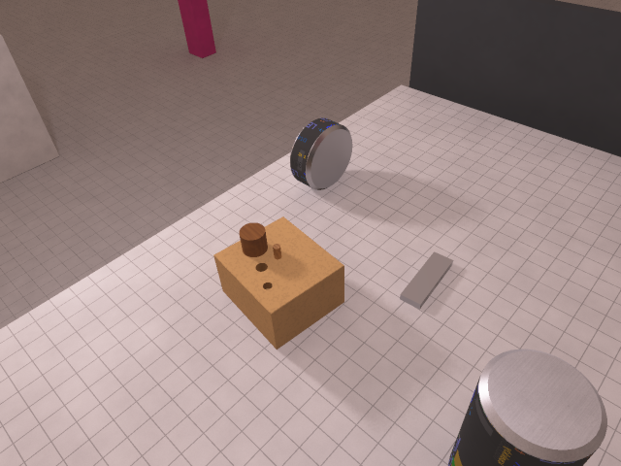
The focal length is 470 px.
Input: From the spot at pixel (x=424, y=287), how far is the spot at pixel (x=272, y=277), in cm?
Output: 15.4
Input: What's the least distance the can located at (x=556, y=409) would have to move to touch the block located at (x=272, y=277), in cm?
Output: 16.0
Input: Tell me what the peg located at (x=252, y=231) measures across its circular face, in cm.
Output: 2.5
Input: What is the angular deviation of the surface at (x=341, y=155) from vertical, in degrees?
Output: 0
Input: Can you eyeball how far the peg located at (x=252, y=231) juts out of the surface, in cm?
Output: 2.2
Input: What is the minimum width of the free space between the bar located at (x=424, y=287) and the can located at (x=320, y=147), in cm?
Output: 16.4
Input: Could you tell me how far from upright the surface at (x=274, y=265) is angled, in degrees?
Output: 90
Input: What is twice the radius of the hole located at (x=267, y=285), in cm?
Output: 0.9
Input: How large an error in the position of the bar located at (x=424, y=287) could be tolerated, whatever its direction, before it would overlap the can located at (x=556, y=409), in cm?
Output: 12.6
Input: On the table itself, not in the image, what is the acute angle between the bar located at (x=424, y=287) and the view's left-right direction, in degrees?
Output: 53
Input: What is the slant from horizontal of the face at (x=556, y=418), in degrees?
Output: 0
